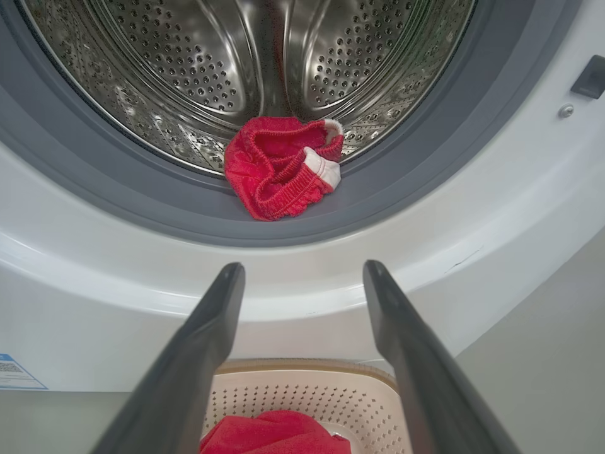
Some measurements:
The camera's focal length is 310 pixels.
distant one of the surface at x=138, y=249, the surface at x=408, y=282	The surface at x=408, y=282.
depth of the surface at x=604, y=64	17.8 centimetres.
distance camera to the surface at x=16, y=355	30.2 centimetres.
